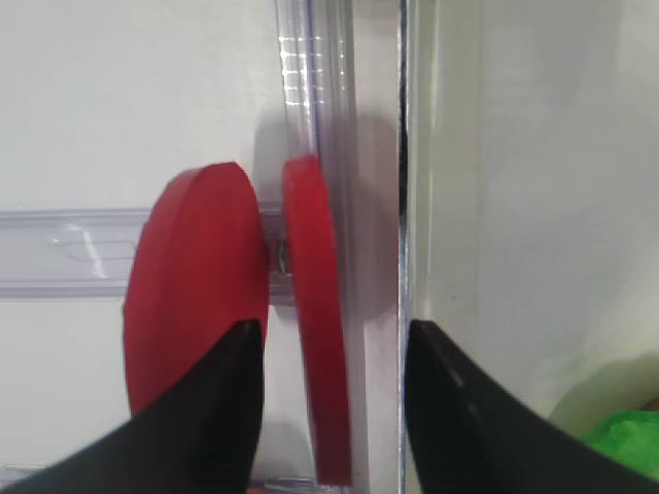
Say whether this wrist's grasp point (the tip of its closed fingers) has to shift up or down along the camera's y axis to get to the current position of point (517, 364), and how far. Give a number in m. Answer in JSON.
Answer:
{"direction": "down", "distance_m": 0.024}

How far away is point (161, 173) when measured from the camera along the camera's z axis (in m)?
0.17

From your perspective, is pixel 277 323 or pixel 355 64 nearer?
pixel 355 64

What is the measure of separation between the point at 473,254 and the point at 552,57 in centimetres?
6.6

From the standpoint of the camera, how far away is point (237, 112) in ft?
0.53

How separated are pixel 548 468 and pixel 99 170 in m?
0.16

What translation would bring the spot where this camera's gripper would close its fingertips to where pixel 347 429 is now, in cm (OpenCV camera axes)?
(0.2, 1.3, -2.1)

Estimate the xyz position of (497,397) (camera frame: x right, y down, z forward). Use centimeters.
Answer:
(2.7, 2.8, 8.3)

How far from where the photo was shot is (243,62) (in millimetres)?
156

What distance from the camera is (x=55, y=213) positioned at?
183 millimetres

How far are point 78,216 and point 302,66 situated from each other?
0.10 m

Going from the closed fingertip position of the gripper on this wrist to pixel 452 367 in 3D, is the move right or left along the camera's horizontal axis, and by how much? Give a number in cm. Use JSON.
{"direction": "right", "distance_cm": 2.1}

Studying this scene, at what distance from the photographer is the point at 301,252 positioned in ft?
0.32

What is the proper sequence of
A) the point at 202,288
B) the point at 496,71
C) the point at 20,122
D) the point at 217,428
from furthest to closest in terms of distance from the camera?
the point at 20,122 > the point at 496,71 > the point at 202,288 > the point at 217,428

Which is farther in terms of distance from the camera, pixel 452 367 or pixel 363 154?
pixel 363 154

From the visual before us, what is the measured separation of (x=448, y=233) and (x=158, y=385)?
0.351 ft

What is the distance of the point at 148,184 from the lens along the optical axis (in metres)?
0.17

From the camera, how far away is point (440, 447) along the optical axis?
9.0 centimetres

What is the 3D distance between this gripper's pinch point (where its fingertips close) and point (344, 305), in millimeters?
64

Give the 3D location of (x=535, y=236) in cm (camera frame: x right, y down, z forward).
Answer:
(6.8, 0.4, 16.8)

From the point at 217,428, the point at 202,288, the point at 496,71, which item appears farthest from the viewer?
the point at 496,71

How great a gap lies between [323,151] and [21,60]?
4.00 inches

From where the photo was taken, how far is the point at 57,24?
158 mm

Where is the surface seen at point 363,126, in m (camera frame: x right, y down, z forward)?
(0.011, -0.031, 0.160)

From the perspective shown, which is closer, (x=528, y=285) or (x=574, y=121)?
(x=574, y=121)

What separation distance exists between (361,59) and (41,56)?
102 millimetres

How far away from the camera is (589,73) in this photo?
14.7cm
